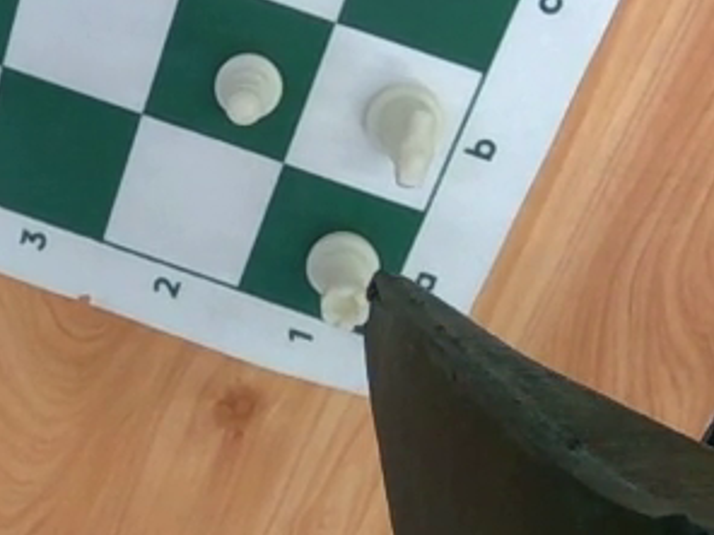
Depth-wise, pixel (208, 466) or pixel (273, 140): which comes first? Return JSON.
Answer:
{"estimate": "pixel (273, 140)"}
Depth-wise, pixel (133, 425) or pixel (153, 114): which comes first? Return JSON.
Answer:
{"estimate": "pixel (153, 114)"}
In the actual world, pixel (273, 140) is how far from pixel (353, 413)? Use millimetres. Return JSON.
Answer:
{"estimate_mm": 81}
